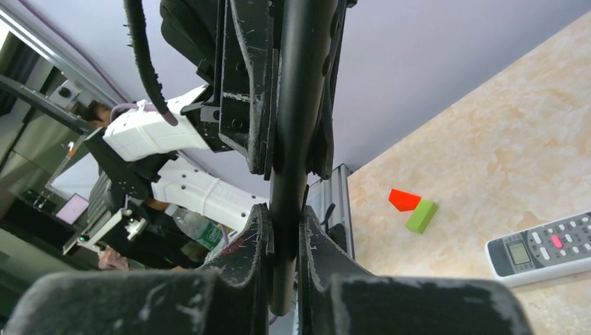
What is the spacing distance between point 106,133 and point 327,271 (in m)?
0.425

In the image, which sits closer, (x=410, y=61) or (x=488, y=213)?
(x=488, y=213)

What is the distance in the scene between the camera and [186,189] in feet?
1.435

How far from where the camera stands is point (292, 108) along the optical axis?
0.308 ft

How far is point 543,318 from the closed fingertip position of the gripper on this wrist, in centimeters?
29.1

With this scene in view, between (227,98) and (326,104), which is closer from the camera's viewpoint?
(326,104)

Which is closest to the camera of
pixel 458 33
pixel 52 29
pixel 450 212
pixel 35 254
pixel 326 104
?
pixel 326 104

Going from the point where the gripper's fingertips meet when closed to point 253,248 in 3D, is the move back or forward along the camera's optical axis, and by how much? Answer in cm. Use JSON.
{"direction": "back", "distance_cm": 5.9}

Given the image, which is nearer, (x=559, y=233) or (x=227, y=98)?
(x=227, y=98)

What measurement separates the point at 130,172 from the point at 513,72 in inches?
25.64

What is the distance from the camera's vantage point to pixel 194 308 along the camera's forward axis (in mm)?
31

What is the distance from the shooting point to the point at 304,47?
0.274 ft

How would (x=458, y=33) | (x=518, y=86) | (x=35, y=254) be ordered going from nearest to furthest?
(x=518, y=86) → (x=458, y=33) → (x=35, y=254)

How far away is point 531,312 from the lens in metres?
0.285

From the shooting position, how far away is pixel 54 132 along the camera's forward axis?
11.628ft

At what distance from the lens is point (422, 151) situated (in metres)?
0.568

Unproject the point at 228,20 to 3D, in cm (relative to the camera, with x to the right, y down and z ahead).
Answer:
(-3.5, -7.7, 15.6)

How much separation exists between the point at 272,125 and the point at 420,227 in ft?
1.320

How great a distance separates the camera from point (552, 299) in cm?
28.0

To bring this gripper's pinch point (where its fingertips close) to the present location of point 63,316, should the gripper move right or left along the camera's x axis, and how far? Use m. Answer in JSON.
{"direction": "left", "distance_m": 0.020}

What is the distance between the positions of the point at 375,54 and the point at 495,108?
0.246 m

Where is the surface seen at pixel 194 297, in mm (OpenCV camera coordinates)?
(-11, 14, 32)

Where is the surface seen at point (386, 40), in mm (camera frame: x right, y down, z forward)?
(181, -258, 598)

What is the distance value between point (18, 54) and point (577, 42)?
167.69 inches

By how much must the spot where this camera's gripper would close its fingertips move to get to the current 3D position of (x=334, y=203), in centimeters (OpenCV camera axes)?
(9.0, 5.3, 51.1)

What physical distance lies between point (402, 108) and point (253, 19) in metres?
0.601

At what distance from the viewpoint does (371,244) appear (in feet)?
1.658
